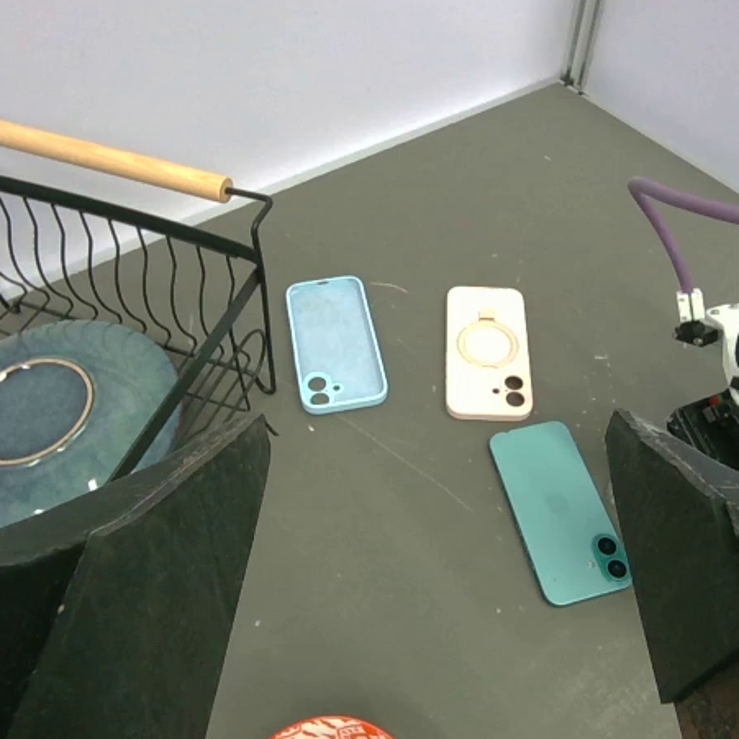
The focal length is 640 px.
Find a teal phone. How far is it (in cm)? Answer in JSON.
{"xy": [574, 546], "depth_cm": 48.0}
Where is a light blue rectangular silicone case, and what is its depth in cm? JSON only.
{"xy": [333, 333], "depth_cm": 60.6}
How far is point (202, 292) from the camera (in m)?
0.58
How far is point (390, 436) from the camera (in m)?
0.54
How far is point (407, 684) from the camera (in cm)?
42.3
